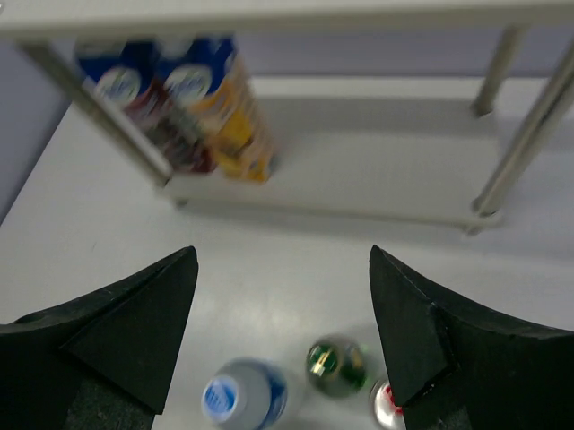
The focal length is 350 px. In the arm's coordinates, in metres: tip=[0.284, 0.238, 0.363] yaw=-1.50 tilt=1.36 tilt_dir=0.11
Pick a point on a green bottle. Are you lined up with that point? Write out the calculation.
Green bottle: at (335, 358)
Going straight down, the gripper lands at: (347, 350)
Offset right in the picture ≈ 0.002 m
Offset up in the picture ≈ -0.024 m
Picture right, in the arm's axes = (cos(yaw), sin(yaw)) = (cos(-1.50), sin(-1.50)) = (0.071, -0.997)
Picture up, in the arm's axes = (-sin(yaw), cos(yaw)) = (0.997, 0.071)
Move = offset right · picture right + offset up · picture up = 0.002 · (0.071, -0.997) + (-0.024) · (0.997, 0.071) = (-0.024, -0.004) m
Target = tip + move = (0.284, 0.238) + (-0.024, -0.004) = (0.260, 0.234) m
Length of the move = √((-0.024)² + (-0.004)²) = 0.024 m
Lined up (within 0.02 m)? 0.024 ≥ 0.02, so no
